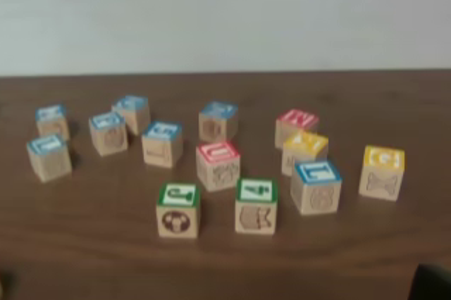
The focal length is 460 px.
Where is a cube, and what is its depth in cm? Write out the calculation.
Position in the image: (178, 197)
Endpoints: (178, 183), (178, 238)
Size in the image = 238 - 183 = 55 px
Real size ≈ 4.2 cm
Depth = focal length * real size / size in the image = 460 * 4.2 / 55 = 35.1 cm
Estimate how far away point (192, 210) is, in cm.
33.6
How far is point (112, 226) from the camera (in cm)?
36.8
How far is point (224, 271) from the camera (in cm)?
31.9
